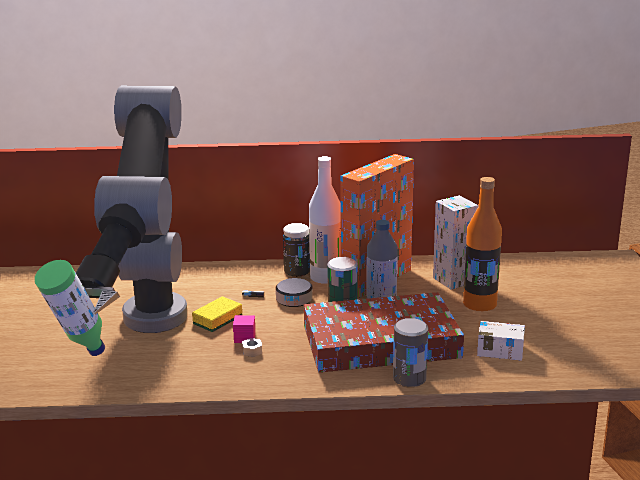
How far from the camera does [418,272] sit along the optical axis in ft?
7.650

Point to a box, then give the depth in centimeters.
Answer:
(371,330), 196.7 centimeters

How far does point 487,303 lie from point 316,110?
146.26 inches

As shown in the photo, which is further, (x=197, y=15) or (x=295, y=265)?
(x=197, y=15)

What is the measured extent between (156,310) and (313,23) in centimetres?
370.4

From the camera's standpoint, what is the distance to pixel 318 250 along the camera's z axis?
225.3 centimetres

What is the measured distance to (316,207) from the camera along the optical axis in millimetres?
2213

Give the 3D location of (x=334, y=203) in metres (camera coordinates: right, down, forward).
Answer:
(0.033, -0.084, 2.215)

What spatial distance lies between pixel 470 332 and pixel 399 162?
0.426 meters

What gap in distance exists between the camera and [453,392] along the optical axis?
1.854 m

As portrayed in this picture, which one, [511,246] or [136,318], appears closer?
[136,318]

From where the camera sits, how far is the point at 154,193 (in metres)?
1.737

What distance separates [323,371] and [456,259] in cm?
47.9

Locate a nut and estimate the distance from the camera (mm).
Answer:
(252, 347), 1980 mm

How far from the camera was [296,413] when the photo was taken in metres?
2.772

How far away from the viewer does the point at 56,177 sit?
2.450m

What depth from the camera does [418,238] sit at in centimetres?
255.6

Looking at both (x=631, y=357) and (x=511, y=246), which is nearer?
(x=631, y=357)

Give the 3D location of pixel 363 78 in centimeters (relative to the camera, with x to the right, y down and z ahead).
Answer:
(26.0, -96.5, 573.1)
